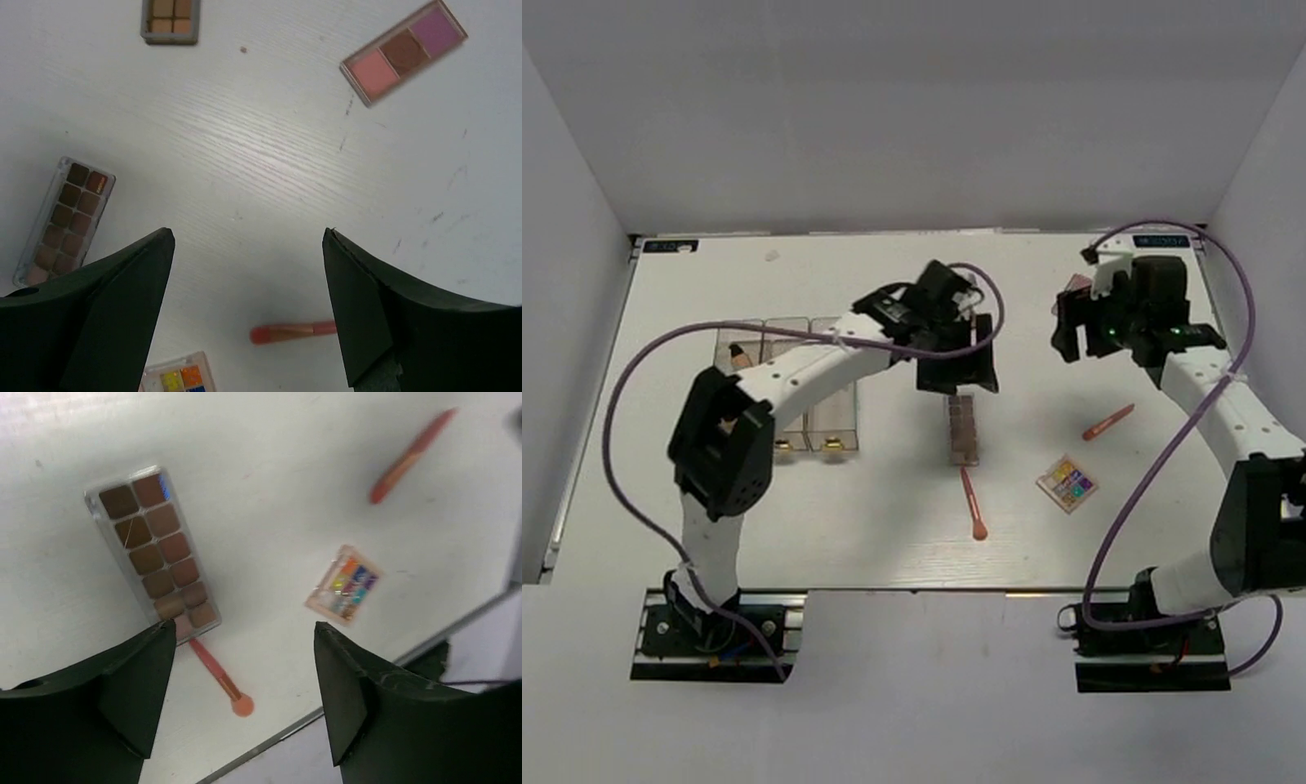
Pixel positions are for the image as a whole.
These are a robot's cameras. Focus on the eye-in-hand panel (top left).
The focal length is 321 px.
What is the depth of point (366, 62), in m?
0.287
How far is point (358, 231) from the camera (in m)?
0.287
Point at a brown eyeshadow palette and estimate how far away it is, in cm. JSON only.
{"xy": [66, 219], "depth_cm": 30.0}
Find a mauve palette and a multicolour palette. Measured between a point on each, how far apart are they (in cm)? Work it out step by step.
Mauve palette: at (403, 50), depth ≈ 28.4 cm
Multicolour palette: at (175, 380), depth ≈ 29.0 cm
Offset in the image plane ≈ 36.3 cm
Depth offset = 29.0 − 28.4 = 0.6 cm
Distance = √(offset in the image plane² + depth offset²) = √(36.3² + 0.6²) = 36.3 cm
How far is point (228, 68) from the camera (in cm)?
29.8
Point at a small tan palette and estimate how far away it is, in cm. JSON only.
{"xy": [170, 18], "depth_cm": 29.8}
